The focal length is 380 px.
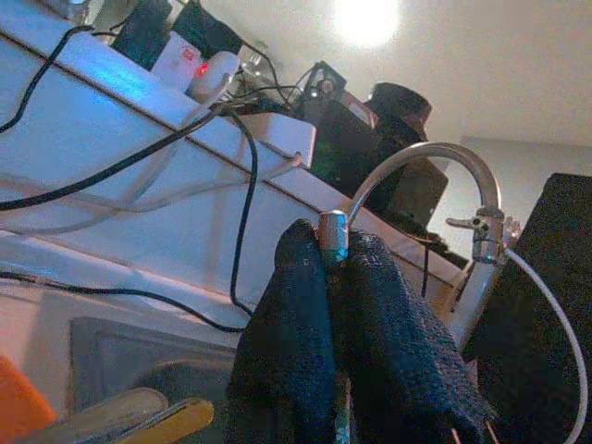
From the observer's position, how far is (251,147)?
1.297 feet

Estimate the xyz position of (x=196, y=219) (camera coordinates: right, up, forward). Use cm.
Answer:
(-12.4, 0.5, 44.6)

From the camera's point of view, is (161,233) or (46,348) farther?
(161,233)

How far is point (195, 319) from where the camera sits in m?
0.457

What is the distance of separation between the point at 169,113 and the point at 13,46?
132 millimetres

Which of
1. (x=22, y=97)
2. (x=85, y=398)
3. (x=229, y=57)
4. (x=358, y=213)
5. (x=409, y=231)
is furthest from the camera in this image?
(x=409, y=231)

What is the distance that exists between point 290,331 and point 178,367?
351 millimetres

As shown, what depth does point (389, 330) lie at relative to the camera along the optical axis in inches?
2.40

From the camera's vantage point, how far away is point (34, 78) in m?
0.313

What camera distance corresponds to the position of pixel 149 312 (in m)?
0.417

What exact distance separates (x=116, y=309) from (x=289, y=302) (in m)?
0.383

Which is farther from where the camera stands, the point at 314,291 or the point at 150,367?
the point at 150,367

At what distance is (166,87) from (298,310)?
14.25 inches

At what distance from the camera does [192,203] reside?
0.439 metres

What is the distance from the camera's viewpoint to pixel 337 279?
0.276 feet

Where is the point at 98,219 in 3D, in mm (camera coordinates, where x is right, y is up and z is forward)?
(-212, 4, 391)

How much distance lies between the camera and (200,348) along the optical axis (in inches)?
15.86
